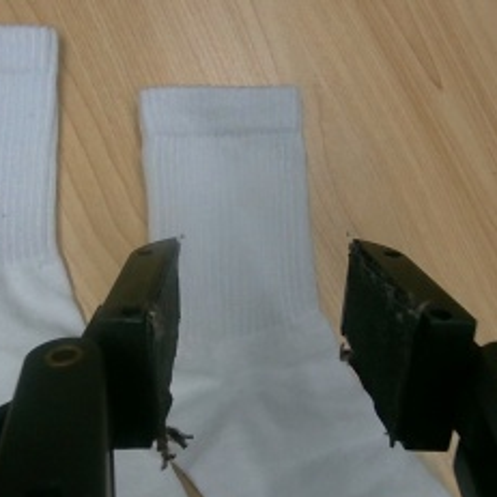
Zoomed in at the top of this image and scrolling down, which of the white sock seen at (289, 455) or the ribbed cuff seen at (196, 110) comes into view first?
the ribbed cuff
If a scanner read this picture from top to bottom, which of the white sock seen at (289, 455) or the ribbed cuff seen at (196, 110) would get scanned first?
the ribbed cuff
